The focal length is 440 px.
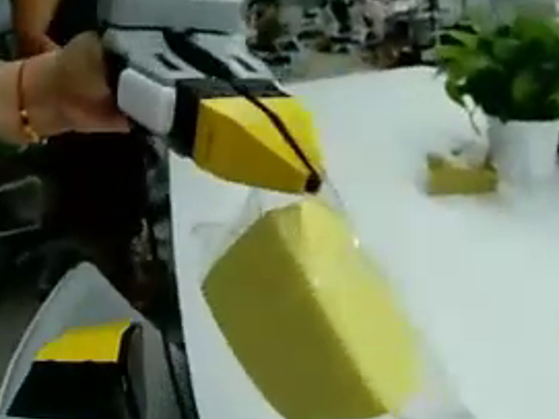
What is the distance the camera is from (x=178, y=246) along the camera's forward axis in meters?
0.733

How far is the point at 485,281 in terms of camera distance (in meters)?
0.524

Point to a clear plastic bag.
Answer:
[434, 403]

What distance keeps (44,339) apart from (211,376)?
0.198 metres

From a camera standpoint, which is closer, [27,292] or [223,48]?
[223,48]

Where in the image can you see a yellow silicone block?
(306, 310)

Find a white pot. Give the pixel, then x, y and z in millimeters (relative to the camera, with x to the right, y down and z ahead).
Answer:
(524,153), at (441, -91, 694)

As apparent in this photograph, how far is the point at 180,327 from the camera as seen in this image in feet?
1.980

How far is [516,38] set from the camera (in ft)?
2.034

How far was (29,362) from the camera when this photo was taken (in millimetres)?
299

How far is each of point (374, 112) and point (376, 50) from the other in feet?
13.974

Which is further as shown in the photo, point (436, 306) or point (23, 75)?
point (436, 306)

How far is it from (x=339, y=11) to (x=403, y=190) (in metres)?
5.170

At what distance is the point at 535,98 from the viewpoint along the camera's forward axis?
0.629 meters

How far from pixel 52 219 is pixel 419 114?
160.5cm

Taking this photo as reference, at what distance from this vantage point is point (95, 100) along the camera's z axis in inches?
9.34

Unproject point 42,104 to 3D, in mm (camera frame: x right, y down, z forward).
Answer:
(-161, -61, 254)

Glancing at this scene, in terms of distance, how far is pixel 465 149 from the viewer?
750 millimetres

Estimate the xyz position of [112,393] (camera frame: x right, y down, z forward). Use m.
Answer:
(-0.037, 0.040, 0.084)

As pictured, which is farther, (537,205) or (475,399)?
(537,205)
